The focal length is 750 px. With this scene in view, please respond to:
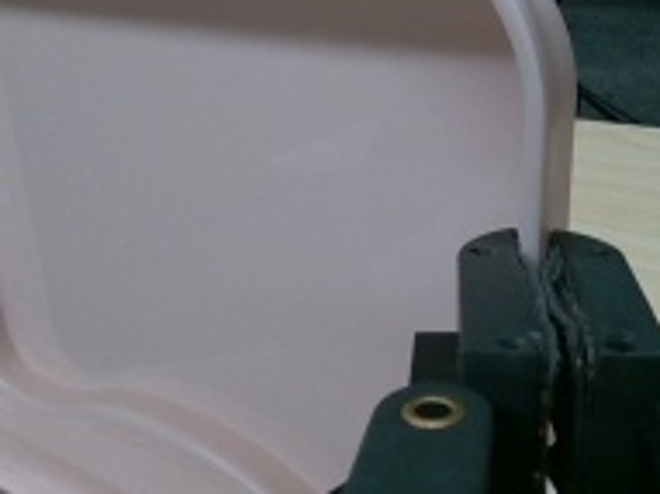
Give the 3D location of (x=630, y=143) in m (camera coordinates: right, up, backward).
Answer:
(0.189, 0.066, -0.448)

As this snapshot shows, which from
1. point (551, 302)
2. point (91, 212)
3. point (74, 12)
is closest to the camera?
point (551, 302)

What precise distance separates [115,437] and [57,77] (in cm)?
10.6

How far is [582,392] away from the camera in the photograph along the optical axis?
0.074m

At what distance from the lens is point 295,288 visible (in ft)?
0.622

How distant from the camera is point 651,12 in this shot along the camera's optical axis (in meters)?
1.629

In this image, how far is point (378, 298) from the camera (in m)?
0.174

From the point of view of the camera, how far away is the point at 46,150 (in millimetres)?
227

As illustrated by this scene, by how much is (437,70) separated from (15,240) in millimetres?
160

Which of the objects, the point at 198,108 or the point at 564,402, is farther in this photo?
the point at 198,108

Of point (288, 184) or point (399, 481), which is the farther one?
point (288, 184)

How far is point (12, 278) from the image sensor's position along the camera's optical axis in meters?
0.257

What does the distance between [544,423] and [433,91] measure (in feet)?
0.277

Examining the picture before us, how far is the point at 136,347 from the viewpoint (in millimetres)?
236

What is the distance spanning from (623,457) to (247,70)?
0.130m

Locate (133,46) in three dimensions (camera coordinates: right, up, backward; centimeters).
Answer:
(-4.7, 4.9, -19.5)

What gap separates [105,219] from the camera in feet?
0.734

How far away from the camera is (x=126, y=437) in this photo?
0.789ft

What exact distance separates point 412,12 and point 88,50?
10.0 centimetres

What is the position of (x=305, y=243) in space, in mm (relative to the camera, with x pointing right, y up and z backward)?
(-5, 1, -183)

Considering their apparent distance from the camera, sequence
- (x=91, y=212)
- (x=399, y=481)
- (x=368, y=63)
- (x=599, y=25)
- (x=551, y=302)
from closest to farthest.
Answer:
(x=399, y=481) → (x=551, y=302) → (x=368, y=63) → (x=91, y=212) → (x=599, y=25)
